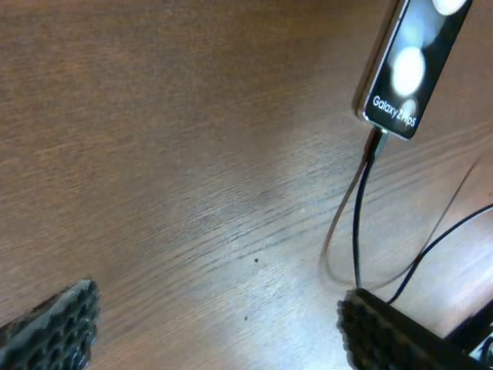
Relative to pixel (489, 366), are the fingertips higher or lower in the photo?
In the photo, the fingertips appear higher than pixel (489, 366).
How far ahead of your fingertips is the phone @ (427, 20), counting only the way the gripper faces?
Approximately 19.2 cm.
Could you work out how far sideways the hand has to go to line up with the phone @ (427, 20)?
It comes to 14.3 cm right.
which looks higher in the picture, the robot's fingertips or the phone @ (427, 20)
In the picture, the phone @ (427, 20) appears higher than the robot's fingertips.
